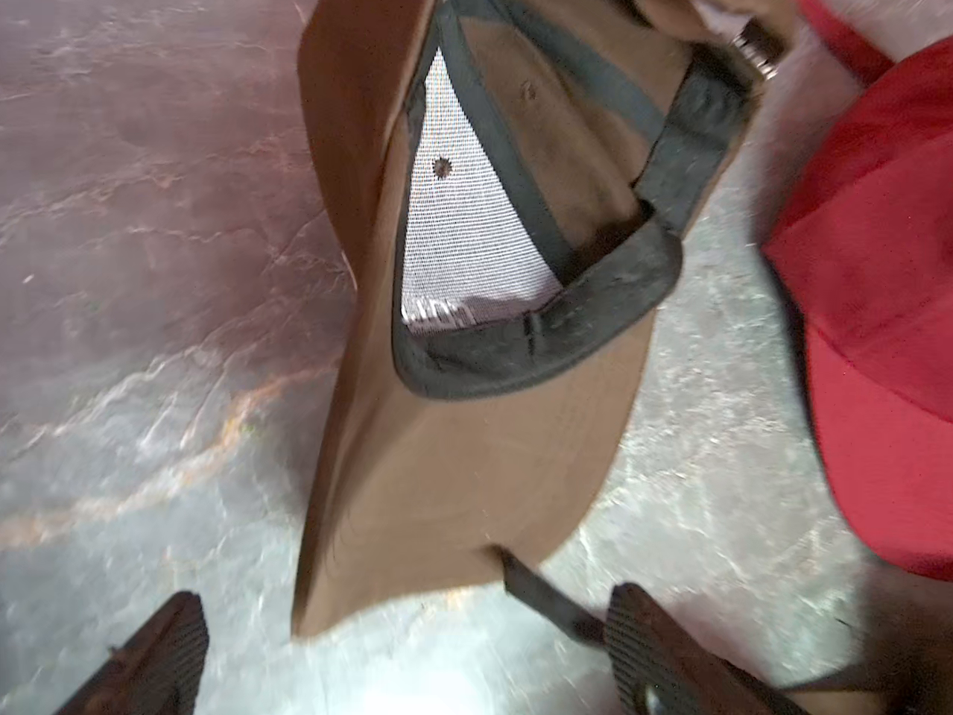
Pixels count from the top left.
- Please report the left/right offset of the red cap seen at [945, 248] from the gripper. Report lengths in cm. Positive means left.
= -23.2
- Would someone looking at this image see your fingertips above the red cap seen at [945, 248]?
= no
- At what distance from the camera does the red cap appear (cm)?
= 21.5
